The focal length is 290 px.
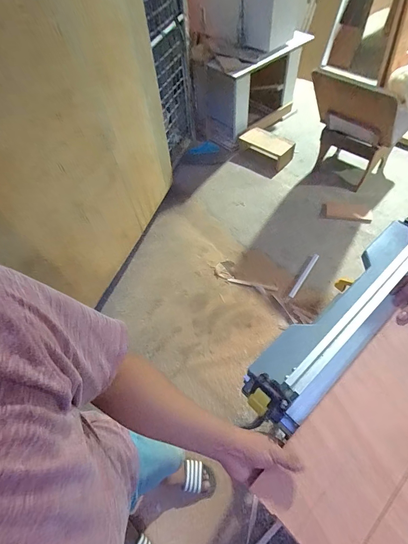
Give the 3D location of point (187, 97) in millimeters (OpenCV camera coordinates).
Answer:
(-100, -1092, 1877)

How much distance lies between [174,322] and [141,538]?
0.91m

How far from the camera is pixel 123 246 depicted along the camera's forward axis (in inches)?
63.91

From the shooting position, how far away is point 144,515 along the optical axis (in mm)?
1077

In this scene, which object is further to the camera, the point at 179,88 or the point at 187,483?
the point at 179,88

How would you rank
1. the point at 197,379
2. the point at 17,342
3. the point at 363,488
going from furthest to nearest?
the point at 197,379, the point at 363,488, the point at 17,342

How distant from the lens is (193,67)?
175.6 centimetres

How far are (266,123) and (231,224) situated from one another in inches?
35.88

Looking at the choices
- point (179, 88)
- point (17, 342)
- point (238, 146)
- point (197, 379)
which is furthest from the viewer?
point (238, 146)

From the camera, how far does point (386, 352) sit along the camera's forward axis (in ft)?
1.78

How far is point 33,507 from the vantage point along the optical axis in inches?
8.16

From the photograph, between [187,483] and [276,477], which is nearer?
[276,477]

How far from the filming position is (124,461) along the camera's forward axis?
1.730ft

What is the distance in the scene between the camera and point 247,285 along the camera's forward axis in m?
1.69

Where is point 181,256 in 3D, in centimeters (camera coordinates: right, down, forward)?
(-14.3, -10.0, 188.5)

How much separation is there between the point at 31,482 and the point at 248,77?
2131 millimetres

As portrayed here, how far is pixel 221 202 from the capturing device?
2.01 m

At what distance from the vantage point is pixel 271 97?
217.6cm

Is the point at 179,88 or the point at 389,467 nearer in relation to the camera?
the point at 389,467

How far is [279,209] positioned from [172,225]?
0.72m

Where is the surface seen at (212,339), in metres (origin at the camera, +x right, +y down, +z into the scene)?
(0.044, 0.360, 1.525)

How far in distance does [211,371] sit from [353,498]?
1.03m

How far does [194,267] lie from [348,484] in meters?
1.46
